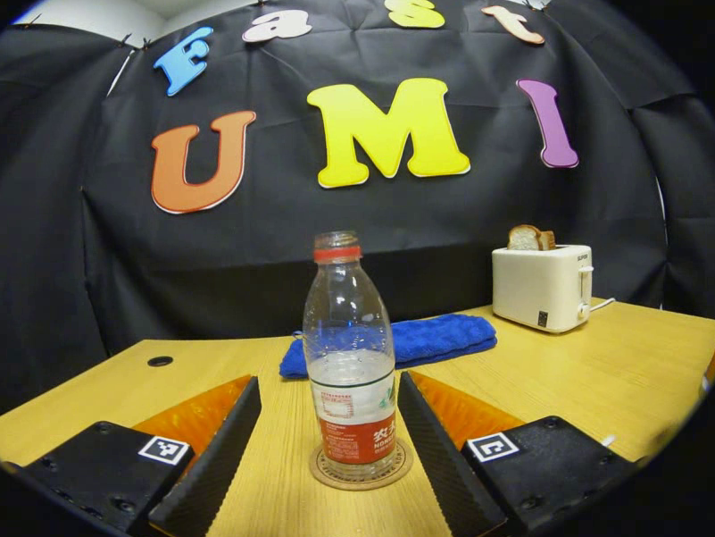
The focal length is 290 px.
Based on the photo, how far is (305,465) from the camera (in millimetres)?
187

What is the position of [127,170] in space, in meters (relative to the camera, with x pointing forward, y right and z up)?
(0.508, -0.591, 0.287)

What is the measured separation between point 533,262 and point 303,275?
1.435ft

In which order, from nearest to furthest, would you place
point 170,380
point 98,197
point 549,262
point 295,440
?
point 295,440 → point 170,380 → point 549,262 → point 98,197

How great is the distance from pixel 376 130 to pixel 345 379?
1.884ft

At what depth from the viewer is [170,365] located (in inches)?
15.22

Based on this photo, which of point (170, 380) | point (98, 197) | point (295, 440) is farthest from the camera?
point (98, 197)

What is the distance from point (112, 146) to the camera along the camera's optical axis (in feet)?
1.600

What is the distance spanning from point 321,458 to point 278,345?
1.093 feet

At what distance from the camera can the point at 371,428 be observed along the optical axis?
0.521 ft

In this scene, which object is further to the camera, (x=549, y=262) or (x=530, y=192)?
(x=530, y=192)

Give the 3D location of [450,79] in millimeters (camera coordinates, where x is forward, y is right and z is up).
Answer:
(539, 252, 541)

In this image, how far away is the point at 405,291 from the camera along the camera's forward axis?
0.585 meters

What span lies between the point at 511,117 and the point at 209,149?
753mm

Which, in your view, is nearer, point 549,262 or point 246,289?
point 549,262

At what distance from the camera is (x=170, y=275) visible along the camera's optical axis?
1.756ft

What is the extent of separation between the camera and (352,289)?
0.524ft

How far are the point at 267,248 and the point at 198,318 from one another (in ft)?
0.816

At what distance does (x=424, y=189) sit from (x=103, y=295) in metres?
0.843

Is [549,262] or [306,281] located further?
[306,281]

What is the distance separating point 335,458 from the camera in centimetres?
16.8

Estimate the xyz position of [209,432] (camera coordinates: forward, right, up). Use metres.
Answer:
(0.086, -0.058, -0.078)

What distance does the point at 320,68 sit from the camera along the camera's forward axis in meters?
0.544
